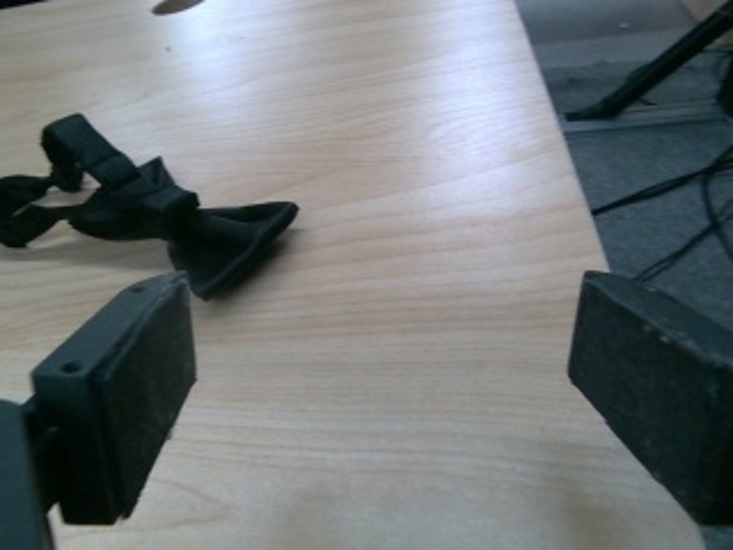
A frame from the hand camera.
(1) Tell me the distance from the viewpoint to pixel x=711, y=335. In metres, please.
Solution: 0.073 metres.
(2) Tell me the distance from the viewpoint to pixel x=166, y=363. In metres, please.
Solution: 0.084 metres.
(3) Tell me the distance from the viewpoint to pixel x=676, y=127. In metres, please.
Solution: 1.207 metres.
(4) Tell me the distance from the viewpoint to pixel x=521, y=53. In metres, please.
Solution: 0.247 metres.
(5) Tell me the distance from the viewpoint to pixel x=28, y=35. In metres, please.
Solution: 0.414 metres.
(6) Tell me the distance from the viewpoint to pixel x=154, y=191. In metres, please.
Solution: 0.179 metres.
